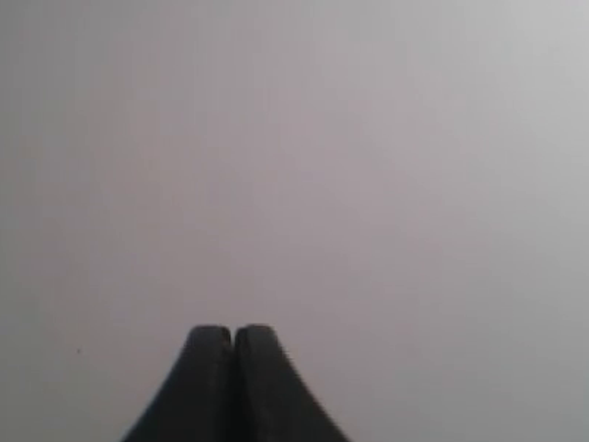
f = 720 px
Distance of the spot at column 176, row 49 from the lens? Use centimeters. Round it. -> approx. 38 centimeters
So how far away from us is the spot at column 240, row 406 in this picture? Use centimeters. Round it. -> approx. 10 centimeters
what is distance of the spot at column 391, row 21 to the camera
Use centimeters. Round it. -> approx. 39 centimeters
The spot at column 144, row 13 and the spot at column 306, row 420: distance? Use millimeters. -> approx. 328 millimeters
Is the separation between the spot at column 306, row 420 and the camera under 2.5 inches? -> no
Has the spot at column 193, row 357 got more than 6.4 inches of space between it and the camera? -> no
